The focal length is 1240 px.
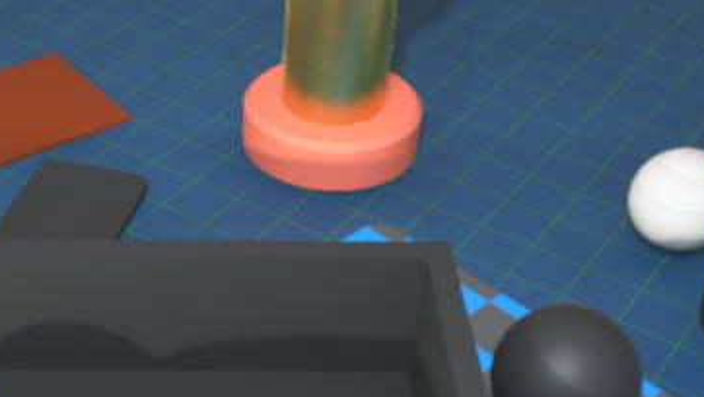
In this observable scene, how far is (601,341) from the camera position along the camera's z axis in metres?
0.557

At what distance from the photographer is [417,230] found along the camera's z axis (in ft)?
2.380

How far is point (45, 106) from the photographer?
79.9 centimetres

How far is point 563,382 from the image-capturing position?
549 mm

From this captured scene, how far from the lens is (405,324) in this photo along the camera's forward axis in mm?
600

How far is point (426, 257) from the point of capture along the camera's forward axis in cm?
57.8

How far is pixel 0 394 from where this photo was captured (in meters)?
0.579
